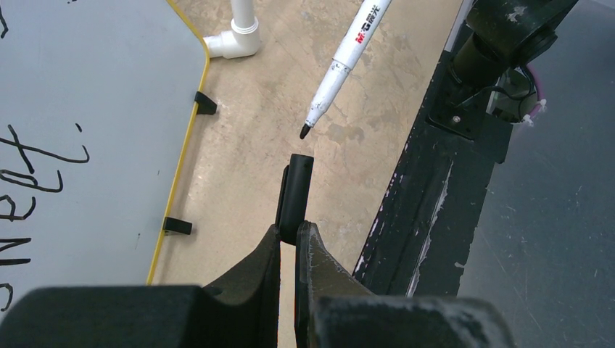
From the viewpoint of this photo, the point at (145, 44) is 0.293 m away.
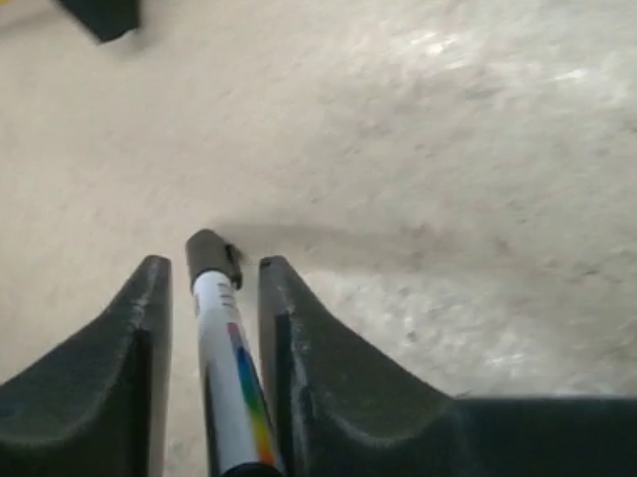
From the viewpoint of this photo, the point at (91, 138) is 0.260 m away.
